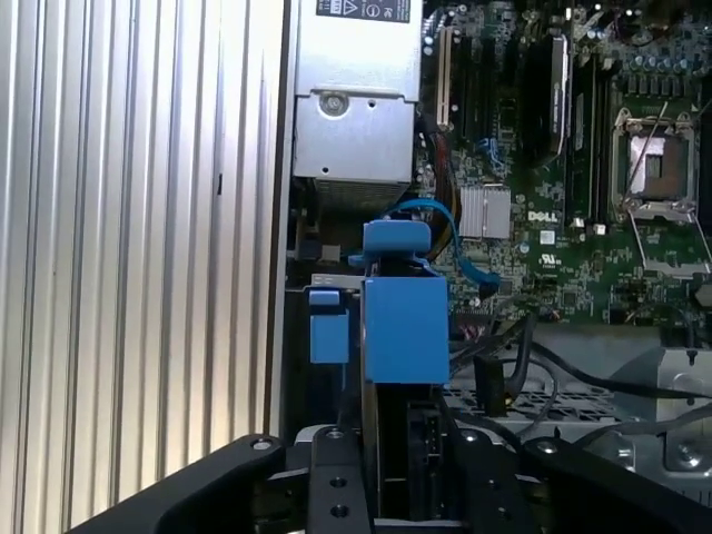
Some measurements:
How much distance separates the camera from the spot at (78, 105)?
It's roughly 0.377 m from the lens.
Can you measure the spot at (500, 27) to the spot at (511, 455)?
Somewhere around 0.387 m.
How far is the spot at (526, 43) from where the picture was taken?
Roughly 0.381 m from the viewpoint.
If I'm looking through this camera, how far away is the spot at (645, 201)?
Maybe 0.391 m.
